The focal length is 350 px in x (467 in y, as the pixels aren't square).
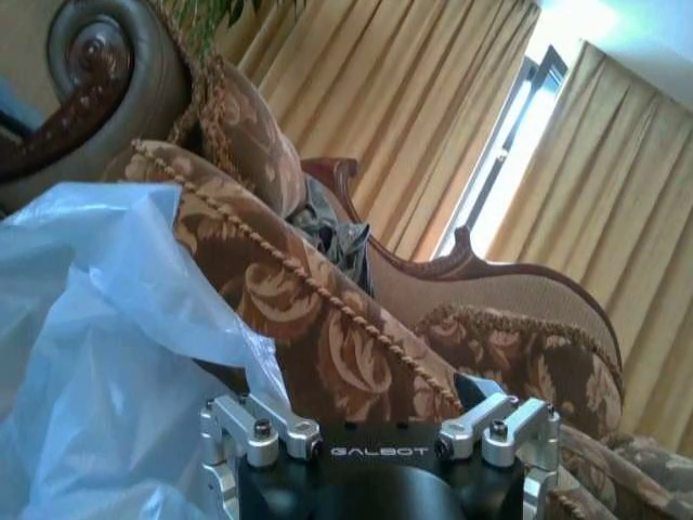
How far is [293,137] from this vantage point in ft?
8.011

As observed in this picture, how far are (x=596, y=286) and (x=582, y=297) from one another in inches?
27.91

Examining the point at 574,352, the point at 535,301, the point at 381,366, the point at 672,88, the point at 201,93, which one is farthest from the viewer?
the point at 672,88

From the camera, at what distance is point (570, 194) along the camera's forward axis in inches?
87.28

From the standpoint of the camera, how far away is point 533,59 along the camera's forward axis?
239.1 centimetres

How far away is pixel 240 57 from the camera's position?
2463 millimetres

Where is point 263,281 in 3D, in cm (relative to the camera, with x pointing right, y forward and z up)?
(-15.1, 61.1, -1.7)

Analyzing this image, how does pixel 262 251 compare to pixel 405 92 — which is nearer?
pixel 262 251

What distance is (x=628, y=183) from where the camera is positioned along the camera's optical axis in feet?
7.204

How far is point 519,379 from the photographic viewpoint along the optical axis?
1189mm

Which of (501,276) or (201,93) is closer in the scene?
(201,93)

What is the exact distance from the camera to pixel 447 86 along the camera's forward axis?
2316 millimetres

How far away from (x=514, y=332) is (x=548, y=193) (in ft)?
4.216

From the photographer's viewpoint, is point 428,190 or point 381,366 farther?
point 428,190

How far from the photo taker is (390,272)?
155.2cm

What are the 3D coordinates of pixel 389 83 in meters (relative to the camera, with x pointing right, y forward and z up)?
(0.258, 2.364, 0.927)

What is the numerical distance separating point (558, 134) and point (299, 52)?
177.8 cm

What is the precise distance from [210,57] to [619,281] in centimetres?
238.9

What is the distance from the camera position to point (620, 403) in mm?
1252

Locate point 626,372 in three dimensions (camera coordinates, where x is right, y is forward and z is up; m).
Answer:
(1.616, 2.053, -0.458)

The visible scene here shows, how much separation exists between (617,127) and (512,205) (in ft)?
2.569

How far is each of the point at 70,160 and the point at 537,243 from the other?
2.279m

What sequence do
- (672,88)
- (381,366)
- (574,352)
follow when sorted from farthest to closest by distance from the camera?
(672,88), (574,352), (381,366)
